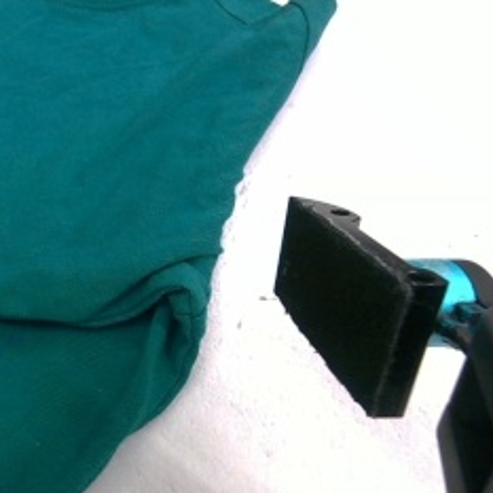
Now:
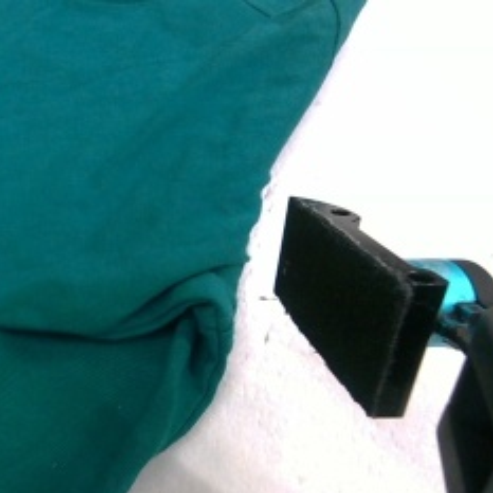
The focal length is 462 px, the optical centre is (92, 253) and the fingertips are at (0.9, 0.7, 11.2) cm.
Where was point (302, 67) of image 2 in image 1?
[274, 71]
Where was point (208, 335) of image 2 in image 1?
[182, 320]
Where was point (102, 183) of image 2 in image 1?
[85, 181]
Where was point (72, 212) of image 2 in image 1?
[57, 209]
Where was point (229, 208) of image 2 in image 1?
[204, 203]
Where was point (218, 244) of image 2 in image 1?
[193, 237]
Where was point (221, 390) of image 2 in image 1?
[194, 372]
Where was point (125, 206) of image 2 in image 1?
[107, 202]
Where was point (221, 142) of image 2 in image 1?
[197, 142]
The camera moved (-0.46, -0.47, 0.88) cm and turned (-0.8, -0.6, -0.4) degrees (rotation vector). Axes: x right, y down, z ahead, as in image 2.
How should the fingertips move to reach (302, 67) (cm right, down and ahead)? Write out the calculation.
Match in image 1: (274, 71)
Lens distortion: small
Without the rotation = (274, 71) rotated by (0.8, 0.6, 0.4) degrees = (282, 64)
Disparity in x = 282 - 302 = -20 px
Pixels from centre = 282 - 92 = 190 px
Depth = (focal length * move right - pixels from centre * move ahead) / disparity = (462 * (-0.46) - 190 * 0.88) / (-20) = (-212.52 - 167.2) / (-20) = -379.72 / (-20) = 19.0 cm
Right of the camera = (x - centre x) * depth / focal length = (302 - 92) * 19.0 / 462 = 8.6 cm
Down from the camera = (y - centre y) * depth / focal length = (67 - 253) * 19.0 / 462 = -7.6 cm
From the fingertips = (right, down, depth) - fingertips = (8.6, -7.6, 19.0) - (0.9, 0.7, 11.2) = (7.7, -8.3, 7.8) cm
Between the fingers? no
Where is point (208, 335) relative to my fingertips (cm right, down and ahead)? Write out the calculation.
Match in image 1: (182, 320)
Lens distortion: small
Without the rotation = (182, 320) rotated by (0.8, 0.6, 0.4) degrees = (186, 314)
Disparity in x = 186 - 208 = -22 px
Pixels from centre = 186 - 92 = 94 px
Depth = (focal length * move right - pixels from centre * move ahead) / disparity = (462 * (-0.46) - 94 * 0.88) / (-22) = (-212.52 - 82.72) / (-22) = -295.24 / (-22) = 13.4 cm
Right of the camera = (x - centre x) * depth / focal length = (208 - 92) * 13.4 / 462 = 3.4 cm
Down from the camera = (y - centre y) * depth / focal length = (335 - 253) * 13.4 / 462 = 2.4 cm
From the fingertips = (right, down, depth) - fingertips = (3.4, 2.4, 13.4) - (0.9, 0.7, 11.2) = (2.5, 1.7, 2.2) cm
Between the fingers? no
